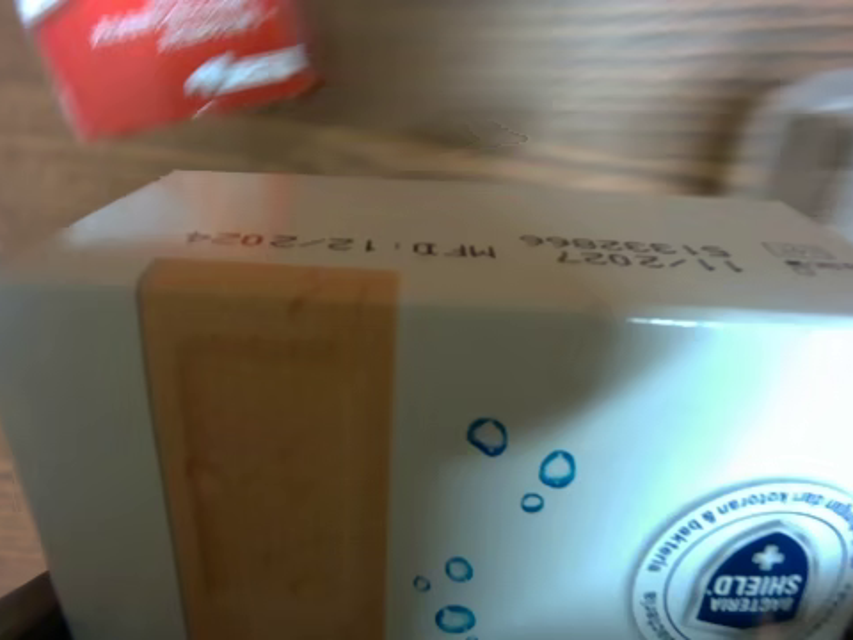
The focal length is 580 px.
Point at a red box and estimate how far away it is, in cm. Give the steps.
Position in the image: (157, 61)
Edge pixels: (52, 69), (310, 69)
Size in pixels = 310 - 52 = 258 px
Actual size: about 7.4 cm
Depth = focal length * actual size / size in pixels = 580 * 7.4 / 258 = 16.6 cm
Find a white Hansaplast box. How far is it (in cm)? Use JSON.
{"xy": [409, 409], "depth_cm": 4.4}
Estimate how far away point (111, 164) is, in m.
0.20
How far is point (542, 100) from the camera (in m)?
0.19
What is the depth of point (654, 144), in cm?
19.1
